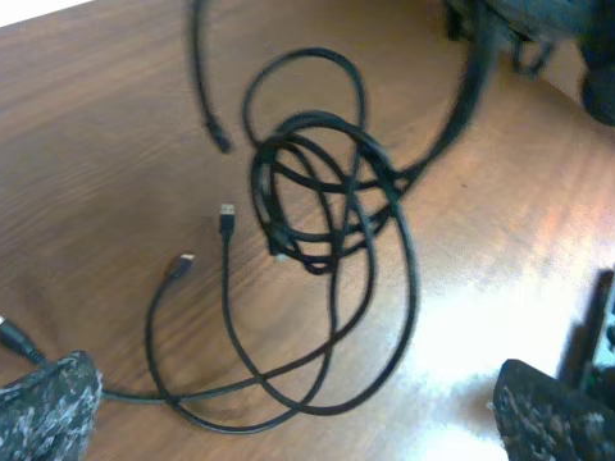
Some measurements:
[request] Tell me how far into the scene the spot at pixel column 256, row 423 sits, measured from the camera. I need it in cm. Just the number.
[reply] 33.9
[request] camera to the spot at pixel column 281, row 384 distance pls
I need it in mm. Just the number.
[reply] 361
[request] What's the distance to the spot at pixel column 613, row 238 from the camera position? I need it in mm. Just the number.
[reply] 602
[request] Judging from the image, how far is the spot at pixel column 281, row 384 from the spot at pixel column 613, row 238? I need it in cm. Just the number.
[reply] 53.9
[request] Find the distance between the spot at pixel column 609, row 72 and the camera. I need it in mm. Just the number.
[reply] 234
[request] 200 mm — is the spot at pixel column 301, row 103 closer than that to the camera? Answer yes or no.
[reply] no
